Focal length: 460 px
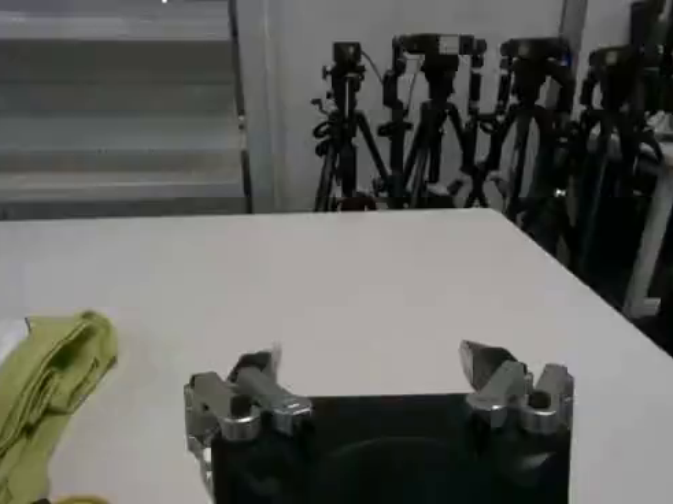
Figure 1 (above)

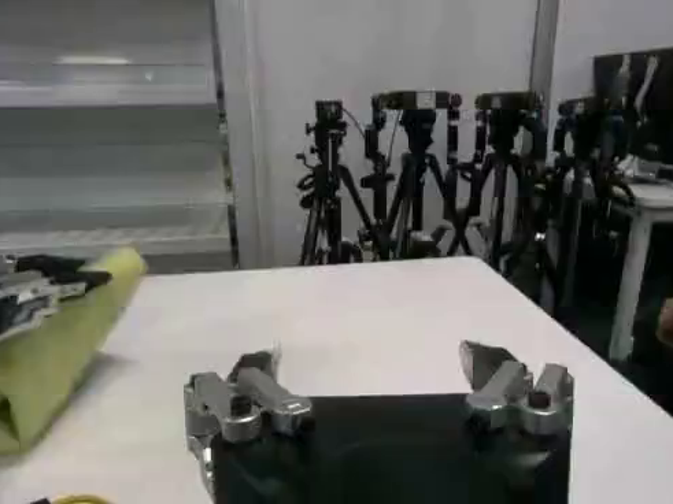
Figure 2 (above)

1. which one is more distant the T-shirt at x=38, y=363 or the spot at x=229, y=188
the spot at x=229, y=188
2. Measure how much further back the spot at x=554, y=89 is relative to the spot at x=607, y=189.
48.2cm
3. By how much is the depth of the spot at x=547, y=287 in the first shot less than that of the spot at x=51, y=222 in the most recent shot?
86.4cm
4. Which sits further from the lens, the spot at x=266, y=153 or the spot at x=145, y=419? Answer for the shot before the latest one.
the spot at x=266, y=153
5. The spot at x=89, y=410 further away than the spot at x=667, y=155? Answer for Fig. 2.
nope
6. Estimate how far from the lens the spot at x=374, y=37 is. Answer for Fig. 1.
160.0cm
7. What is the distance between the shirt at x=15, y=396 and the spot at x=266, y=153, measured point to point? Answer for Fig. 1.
132.8cm
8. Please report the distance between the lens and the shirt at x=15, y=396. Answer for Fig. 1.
33.2cm
